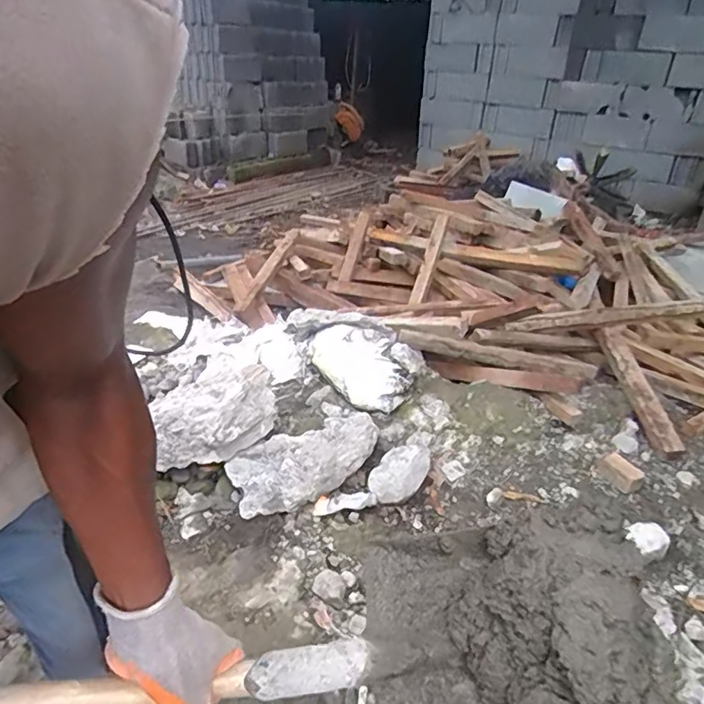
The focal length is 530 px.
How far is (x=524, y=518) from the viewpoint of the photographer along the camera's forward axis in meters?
0.56

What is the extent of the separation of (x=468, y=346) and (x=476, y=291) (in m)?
0.49

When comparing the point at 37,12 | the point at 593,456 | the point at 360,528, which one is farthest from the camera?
the point at 593,456

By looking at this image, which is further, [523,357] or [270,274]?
[270,274]

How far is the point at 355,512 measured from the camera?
1.22 meters

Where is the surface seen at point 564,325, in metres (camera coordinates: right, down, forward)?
(0.721, -0.088, 1.813)

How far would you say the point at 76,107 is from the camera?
0.507ft

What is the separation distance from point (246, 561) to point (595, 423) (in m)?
1.05

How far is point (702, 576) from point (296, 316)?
50.65 inches

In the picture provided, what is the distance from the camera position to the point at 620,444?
1.51m

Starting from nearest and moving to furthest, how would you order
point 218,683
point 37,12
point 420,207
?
1. point 37,12
2. point 218,683
3. point 420,207

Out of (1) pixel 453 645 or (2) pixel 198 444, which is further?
(2) pixel 198 444

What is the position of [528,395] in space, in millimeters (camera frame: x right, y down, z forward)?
(513, 127, 1556)

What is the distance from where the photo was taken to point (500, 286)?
6.726 ft

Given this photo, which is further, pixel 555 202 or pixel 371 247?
pixel 555 202

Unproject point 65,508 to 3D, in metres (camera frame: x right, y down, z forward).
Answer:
(-0.206, 0.112, 0.383)

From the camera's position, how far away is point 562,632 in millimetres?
492

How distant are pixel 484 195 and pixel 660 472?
5.419 feet

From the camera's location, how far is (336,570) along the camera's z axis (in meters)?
1.11

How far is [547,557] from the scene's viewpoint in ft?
1.76

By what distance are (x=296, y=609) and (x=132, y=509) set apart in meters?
0.75

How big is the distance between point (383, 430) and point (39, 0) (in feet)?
4.50

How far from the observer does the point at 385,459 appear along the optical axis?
128.8 cm
